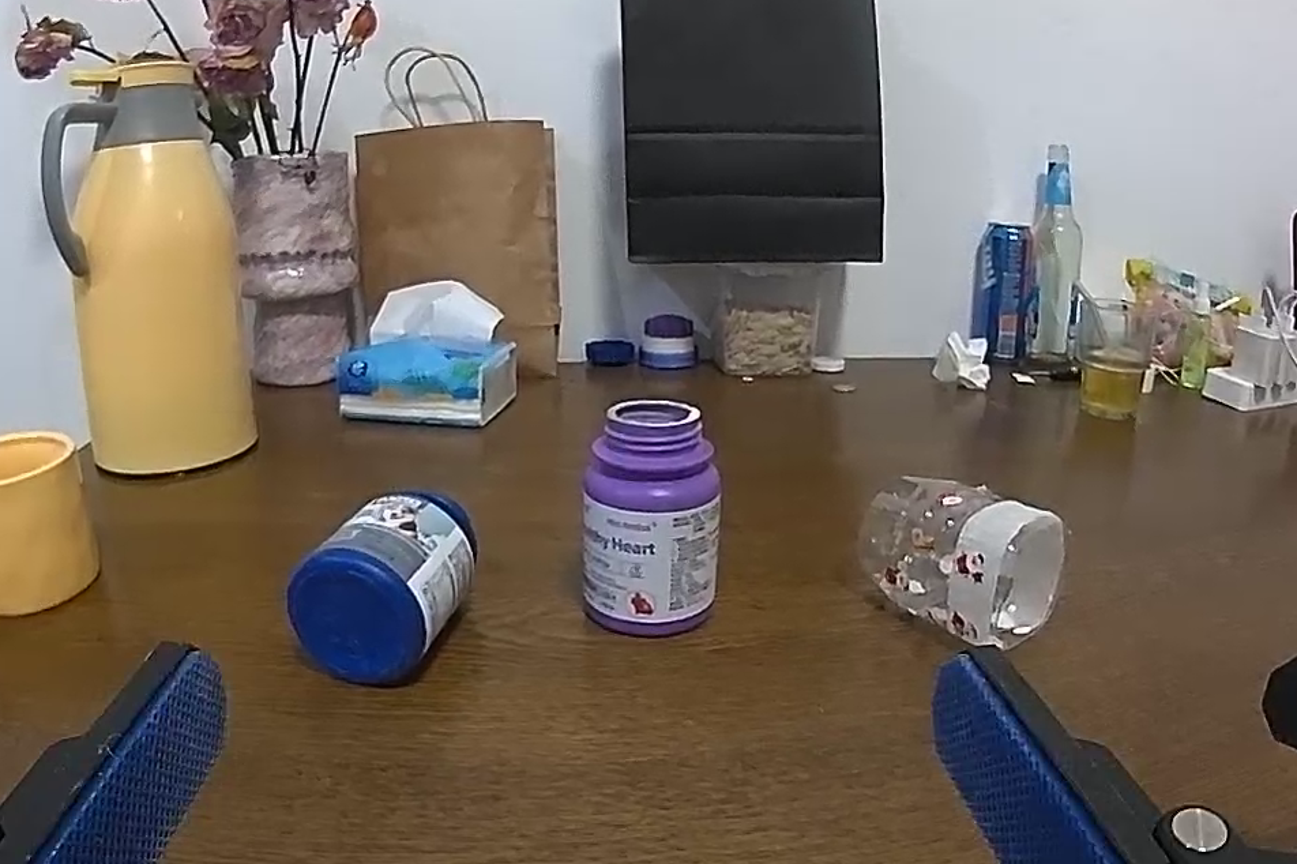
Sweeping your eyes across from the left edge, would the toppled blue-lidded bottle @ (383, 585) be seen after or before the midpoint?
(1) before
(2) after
1
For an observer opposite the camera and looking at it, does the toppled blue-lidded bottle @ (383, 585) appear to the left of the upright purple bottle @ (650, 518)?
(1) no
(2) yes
1
